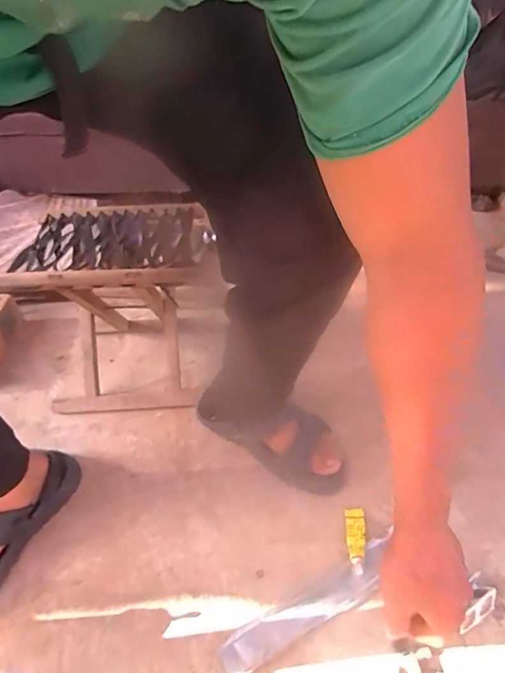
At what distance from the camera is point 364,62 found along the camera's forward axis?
20.1 cm

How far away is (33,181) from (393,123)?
1.39 metres

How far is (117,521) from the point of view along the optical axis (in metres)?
0.66

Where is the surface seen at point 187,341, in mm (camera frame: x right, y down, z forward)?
(-139, 10, 913)

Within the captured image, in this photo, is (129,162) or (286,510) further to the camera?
(129,162)

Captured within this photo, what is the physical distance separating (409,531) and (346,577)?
276 millimetres

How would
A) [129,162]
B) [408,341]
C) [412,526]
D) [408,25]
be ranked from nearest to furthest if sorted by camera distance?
1. [408,25]
2. [408,341]
3. [412,526]
4. [129,162]

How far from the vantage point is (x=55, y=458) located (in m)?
0.70

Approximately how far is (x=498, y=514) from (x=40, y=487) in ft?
2.25

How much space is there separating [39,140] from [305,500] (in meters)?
1.28

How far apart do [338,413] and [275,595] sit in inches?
13.45

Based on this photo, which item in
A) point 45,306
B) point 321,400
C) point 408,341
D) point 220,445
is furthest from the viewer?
point 45,306

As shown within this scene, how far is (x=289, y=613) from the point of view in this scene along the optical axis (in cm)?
55.8

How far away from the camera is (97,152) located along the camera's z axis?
1327 mm

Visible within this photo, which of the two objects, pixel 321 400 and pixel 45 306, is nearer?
pixel 321 400

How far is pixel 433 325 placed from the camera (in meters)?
0.30

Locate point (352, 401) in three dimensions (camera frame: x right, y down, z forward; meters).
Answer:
(0.196, 0.126, 0.836)

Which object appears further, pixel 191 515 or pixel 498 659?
pixel 191 515

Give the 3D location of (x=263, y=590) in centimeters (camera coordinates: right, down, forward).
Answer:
(1.5, 34.4, 57.9)

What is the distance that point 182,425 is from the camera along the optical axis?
79.4cm

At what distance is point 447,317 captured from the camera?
0.29 m

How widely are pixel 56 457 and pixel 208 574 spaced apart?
309 mm

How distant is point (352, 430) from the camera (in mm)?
783
